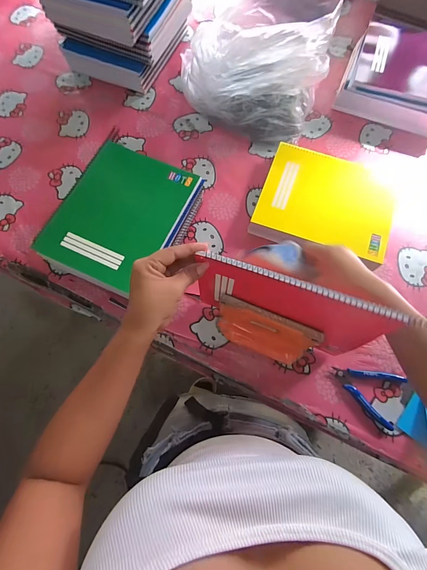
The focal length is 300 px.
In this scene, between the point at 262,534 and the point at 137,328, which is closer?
the point at 262,534

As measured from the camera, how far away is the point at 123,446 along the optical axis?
0.48 metres

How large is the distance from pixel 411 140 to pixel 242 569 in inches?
31.72

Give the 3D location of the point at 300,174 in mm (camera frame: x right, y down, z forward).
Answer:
(172, -219, 587)

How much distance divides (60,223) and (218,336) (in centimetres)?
34.0

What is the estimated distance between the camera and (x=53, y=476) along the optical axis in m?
0.30

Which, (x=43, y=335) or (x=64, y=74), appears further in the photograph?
(x=43, y=335)

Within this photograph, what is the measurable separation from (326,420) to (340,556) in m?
0.31

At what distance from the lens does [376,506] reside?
0.23 meters

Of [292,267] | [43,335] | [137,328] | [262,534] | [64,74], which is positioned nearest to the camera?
[262,534]

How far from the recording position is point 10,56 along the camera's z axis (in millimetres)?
756

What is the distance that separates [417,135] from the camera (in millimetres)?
653

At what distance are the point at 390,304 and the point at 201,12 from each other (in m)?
0.90

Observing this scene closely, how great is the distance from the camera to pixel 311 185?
1.889 ft

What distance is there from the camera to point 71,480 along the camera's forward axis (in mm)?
306

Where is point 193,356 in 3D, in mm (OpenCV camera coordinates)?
(-35, 124, 515)

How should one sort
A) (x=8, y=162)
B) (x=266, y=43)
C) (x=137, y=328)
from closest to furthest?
(x=137, y=328) < (x=266, y=43) < (x=8, y=162)

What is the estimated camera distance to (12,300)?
1423 mm

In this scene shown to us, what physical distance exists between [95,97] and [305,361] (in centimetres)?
76.0

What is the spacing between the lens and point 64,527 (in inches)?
10.07

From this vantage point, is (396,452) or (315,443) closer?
(396,452)

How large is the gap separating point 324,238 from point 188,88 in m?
0.46

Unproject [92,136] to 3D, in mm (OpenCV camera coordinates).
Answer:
(-276, -337, 671)
